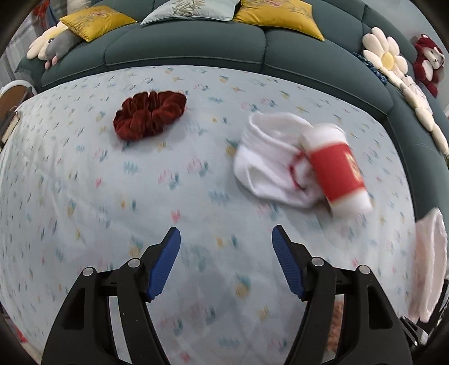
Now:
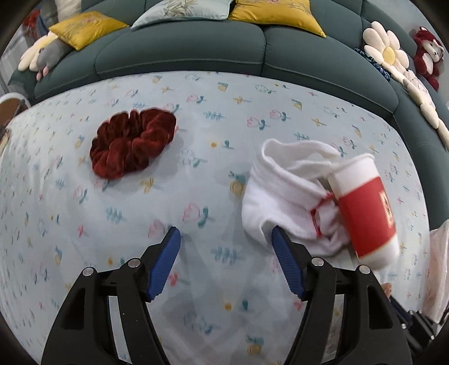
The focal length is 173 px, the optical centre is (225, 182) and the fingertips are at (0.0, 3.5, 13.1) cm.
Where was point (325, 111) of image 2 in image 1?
[310, 102]
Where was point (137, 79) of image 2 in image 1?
[151, 70]
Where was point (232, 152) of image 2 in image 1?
[228, 126]
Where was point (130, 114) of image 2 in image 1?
[150, 94]
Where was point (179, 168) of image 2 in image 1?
[186, 135]
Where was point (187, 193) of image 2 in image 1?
[192, 152]
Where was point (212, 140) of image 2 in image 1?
[214, 117]
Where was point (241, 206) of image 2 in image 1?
[233, 162]
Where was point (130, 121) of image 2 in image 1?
[150, 98]
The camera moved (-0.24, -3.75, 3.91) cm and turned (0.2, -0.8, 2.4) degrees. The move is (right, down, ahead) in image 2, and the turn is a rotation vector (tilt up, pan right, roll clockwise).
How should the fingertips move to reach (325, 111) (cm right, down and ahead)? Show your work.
Match in image 1: (310, 102)
Lens distortion: too large to triangulate
Depth by eye: about 19.2 cm
Right of the camera: about 13.7 cm
Down from the camera: about -9.6 cm
From the fingertips = (right, down, depth) - fingertips = (13.7, -9.6, 19.2) - (0.0, 3.5, 13.1) = (13.7, -13.1, 6.1) cm
If I closed now, would that point be between the fingertips? no
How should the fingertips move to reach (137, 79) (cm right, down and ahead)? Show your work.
Match in image 1: (151, 70)
Lens distortion: noticeable, but triangulation still works here
With the camera's turn undone = (151, 70) rotated by (-0.2, 0.8, -2.4) degrees = (149, 75)
Shift in x = 149 - 137 = 12 px
Pixels from centre = 149 - 225 = -76 px
Depth = (focal length * move right - pixels from centre * move ahead) / shift = (173 * (-0.24) - (-76) * 3.91) / 12 = (-41.52 - (-297.16)) / 12 = 255.64 / 12 = 21.3 cm
Right of the camera: about -13.8 cm
Down from the camera: about -16.2 cm
From the fingertips = (right, down, depth) - fingertips = (-13.8, -16.2, 21.3) - (0.0, 3.5, 13.1) = (-13.8, -19.7, 8.2) cm
If I closed now, would that point be between the fingertips? no
